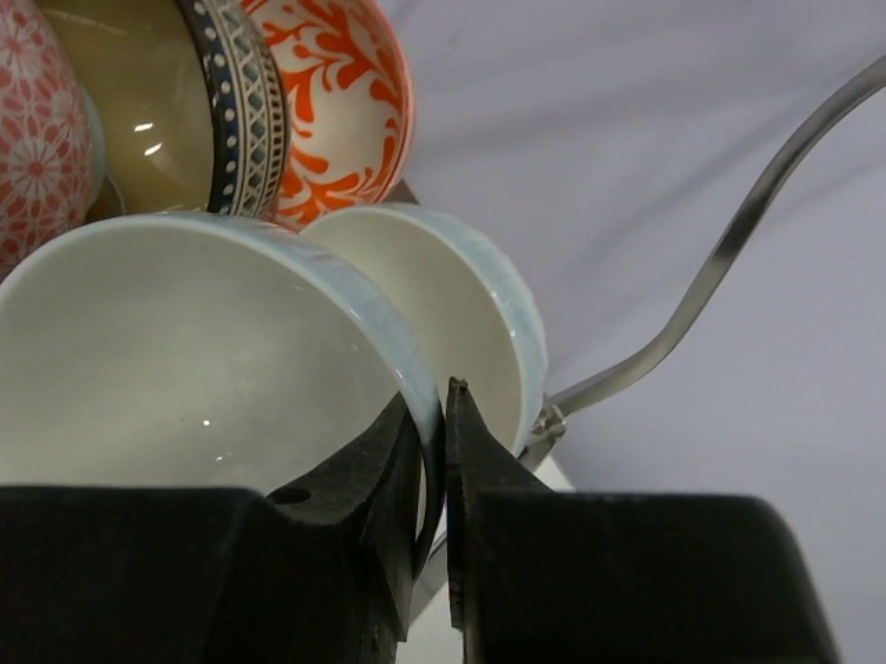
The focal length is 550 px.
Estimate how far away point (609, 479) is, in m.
0.422
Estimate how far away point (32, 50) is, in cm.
12.3
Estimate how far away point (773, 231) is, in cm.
30.6
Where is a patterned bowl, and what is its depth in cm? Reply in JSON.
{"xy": [337, 51], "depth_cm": 26.5}
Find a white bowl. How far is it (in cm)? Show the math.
Position in the image: (463, 296)
Edges: (369, 205), (540, 404)
Size in pixels = sqrt((540 - 369)**2 + (404 - 205)**2) = 262 px
Real size ~ 8.9 cm
Distance = focal length * real size / size in pixels = 550 * 8.9 / 262 = 18.7 cm
